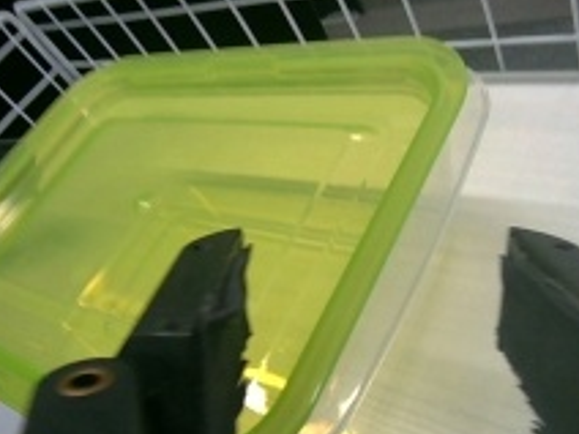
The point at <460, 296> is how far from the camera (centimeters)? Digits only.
36.6
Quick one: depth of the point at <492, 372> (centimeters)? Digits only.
32.6
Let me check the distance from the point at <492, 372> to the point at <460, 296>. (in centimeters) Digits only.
5.6
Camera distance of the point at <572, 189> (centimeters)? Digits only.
38.1
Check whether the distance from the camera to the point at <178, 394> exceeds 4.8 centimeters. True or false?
True
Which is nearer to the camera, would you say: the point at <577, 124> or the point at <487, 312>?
point at <487, 312>
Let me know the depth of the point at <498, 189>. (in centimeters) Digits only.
40.8
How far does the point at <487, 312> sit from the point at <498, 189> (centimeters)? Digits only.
9.9
